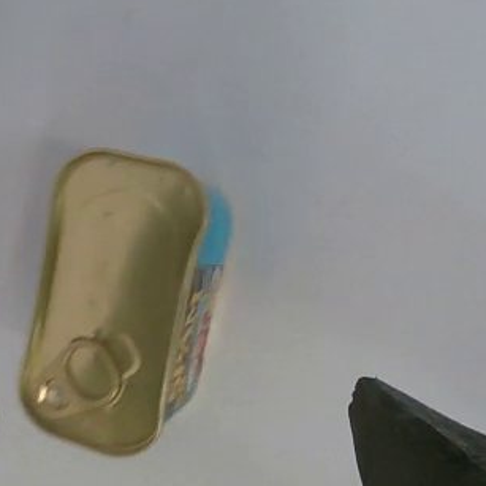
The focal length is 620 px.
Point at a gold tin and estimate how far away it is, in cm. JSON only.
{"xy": [129, 222], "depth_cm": 20.7}
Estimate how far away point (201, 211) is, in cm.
19.8
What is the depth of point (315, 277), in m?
0.238
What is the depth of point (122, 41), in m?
0.251
